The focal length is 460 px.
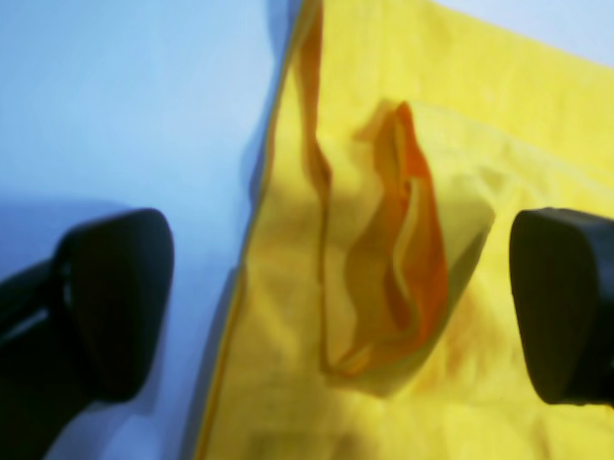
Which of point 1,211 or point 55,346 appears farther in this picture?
point 1,211

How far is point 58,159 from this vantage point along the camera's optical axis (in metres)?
0.123

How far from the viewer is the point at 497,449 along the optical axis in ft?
0.432

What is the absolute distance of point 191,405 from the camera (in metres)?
0.121

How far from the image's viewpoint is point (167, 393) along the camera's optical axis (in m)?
0.121

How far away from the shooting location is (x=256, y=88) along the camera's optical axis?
140mm

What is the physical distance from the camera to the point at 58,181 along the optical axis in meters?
0.122

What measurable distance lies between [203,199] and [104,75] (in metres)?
0.042

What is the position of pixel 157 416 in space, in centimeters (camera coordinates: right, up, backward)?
(-3.8, -4.8, -11.9)

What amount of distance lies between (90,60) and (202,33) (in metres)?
0.031

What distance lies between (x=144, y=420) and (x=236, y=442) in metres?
0.024

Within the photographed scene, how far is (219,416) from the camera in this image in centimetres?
11.8

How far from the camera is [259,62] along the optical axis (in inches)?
5.59

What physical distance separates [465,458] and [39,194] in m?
0.137

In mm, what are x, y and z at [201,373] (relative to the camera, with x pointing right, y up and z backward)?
(-28, -38, -123)

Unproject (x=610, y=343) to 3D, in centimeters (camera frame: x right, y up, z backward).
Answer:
(4.6, -1.7, -6.4)

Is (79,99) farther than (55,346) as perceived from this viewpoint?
Yes

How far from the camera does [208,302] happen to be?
127 mm

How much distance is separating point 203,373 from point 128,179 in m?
0.055

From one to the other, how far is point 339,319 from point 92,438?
68 millimetres

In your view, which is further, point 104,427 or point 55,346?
point 104,427
